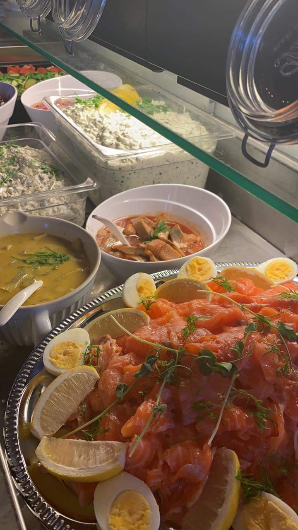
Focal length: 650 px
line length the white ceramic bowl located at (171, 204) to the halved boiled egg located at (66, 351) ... 349mm
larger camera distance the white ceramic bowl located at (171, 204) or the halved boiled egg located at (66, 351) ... the white ceramic bowl
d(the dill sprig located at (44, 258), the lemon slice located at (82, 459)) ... 299mm
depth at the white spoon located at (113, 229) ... 891mm
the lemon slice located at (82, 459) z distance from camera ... 612mm
